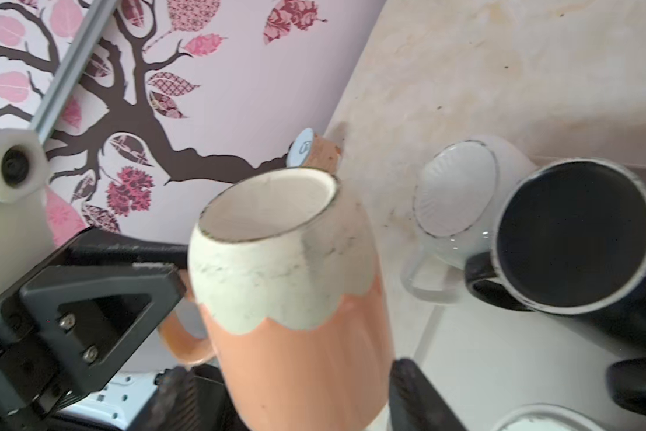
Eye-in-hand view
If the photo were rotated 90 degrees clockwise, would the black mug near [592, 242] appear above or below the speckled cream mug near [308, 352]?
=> below
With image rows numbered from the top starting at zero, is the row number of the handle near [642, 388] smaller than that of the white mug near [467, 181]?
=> no
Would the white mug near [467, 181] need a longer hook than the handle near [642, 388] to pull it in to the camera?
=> yes
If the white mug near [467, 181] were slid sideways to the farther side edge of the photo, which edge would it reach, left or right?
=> left
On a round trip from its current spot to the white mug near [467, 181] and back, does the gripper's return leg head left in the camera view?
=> yes
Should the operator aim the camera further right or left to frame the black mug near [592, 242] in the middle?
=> right
